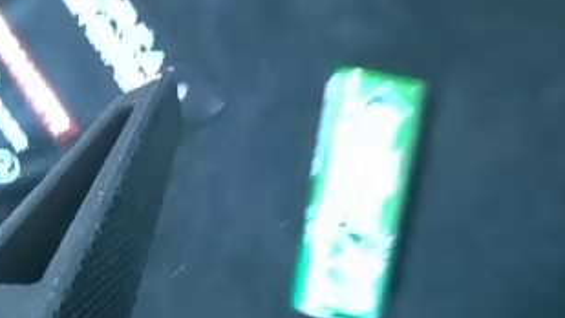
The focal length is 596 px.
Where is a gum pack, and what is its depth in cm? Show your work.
Pixel: (360, 192)
Edge pixels: (310, 188), (405, 205)
Size in pixels = sqrt((405 - 310)^2 + (205 - 188)^2) = 97 px
Physical size: about 3.2 cm
Distance from the camera = focal length * physical size / size in pixels = 596 * 3.2 / 97 = 19.7 cm
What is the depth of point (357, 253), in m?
0.198
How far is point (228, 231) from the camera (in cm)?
21.8
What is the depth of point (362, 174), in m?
0.194
